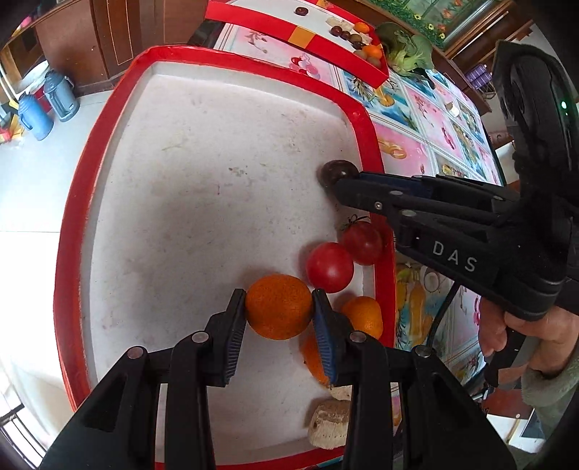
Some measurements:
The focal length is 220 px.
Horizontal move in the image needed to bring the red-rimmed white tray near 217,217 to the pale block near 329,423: right.
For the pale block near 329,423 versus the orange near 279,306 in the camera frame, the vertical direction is down.
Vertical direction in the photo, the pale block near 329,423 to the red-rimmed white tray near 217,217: up.
